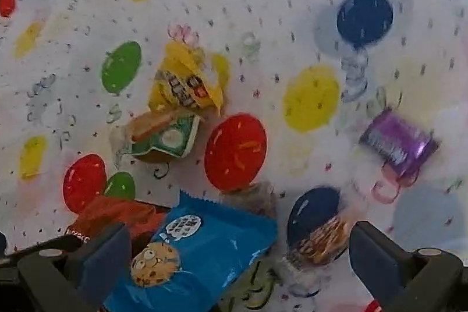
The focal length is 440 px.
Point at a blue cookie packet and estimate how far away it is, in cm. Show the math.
Pixel: (187, 261)
Edge pixels: (151, 239), (225, 292)
Apparent size = √((225 - 151)² + (292 - 239)²) = 91 px
True size ≈ 4.3 cm
Distance = focal length × true size / apparent size = 440 × 4.3 / 91 = 20.8 cm
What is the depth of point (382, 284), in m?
0.102
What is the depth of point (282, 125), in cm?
26.6
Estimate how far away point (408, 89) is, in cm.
23.9
